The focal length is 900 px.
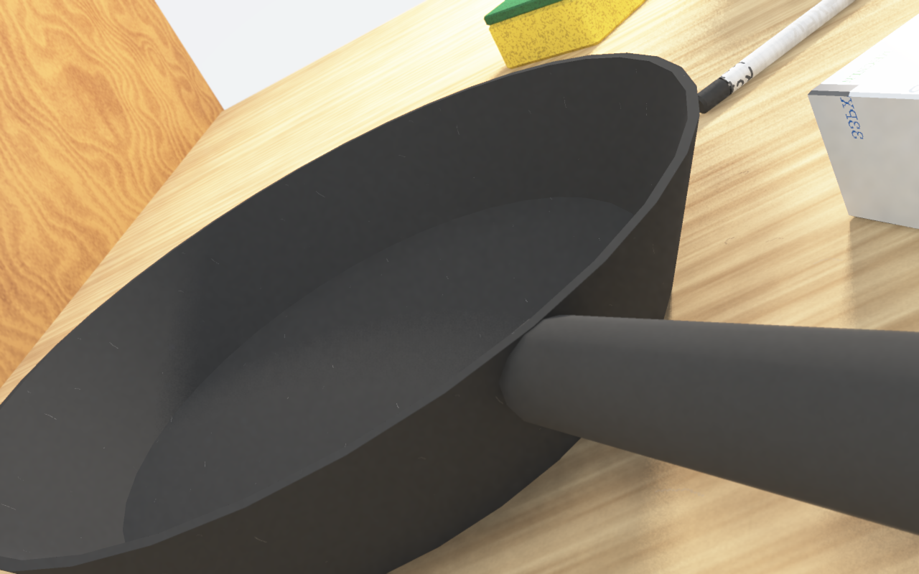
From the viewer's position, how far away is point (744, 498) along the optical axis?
17.0cm

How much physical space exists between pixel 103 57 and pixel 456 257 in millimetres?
624

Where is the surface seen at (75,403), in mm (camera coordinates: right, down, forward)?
(-132, 40, 311)

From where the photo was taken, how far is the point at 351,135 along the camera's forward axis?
61.0 centimetres

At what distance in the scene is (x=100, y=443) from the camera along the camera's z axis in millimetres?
303

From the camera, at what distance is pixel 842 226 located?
0.760 feet

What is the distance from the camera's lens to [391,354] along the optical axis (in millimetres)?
285

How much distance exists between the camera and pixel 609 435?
141 mm

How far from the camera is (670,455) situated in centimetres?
12.8

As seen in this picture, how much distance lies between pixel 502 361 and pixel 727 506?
5.1cm

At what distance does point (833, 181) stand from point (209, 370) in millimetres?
231

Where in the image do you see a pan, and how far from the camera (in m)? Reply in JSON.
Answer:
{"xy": [405, 312], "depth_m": 0.308}

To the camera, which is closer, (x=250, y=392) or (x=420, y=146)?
(x=250, y=392)

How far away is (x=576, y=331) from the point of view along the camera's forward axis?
154 millimetres

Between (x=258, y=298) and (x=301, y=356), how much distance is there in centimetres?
5.8

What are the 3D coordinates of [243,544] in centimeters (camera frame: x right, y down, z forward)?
(-4.2, 5.0, 17.5)

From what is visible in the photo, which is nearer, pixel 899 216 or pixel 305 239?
pixel 899 216

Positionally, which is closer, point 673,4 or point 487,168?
point 487,168
